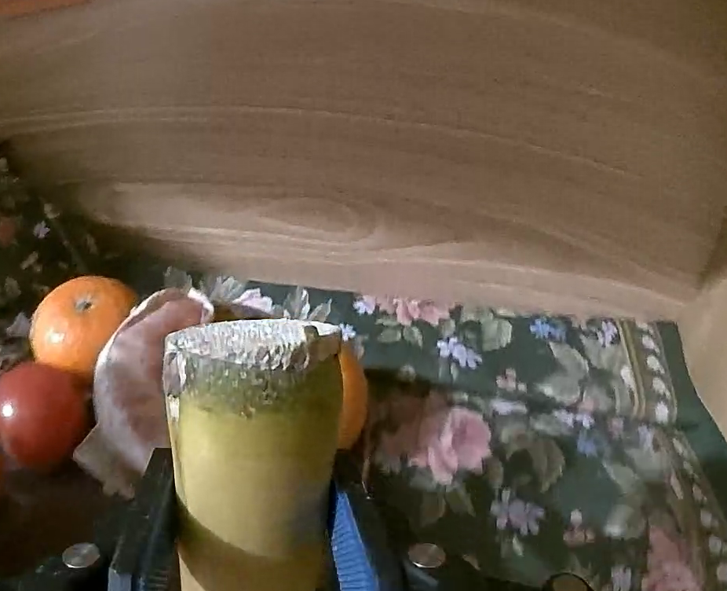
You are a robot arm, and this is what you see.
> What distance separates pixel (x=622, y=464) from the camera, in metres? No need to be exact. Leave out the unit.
0.24
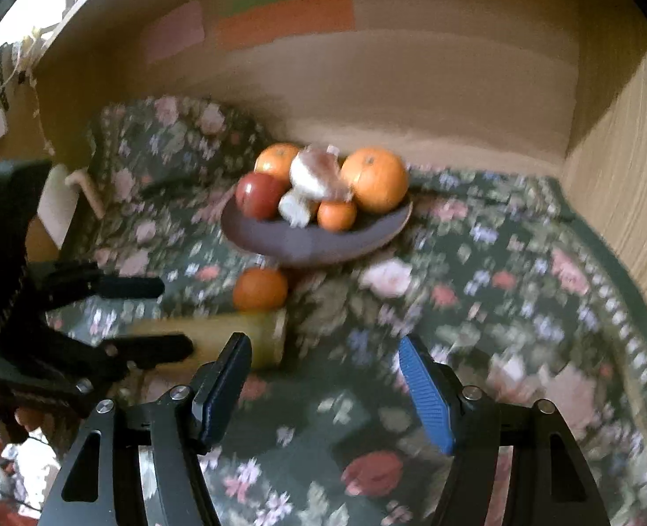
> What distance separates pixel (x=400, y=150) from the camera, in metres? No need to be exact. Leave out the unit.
0.36
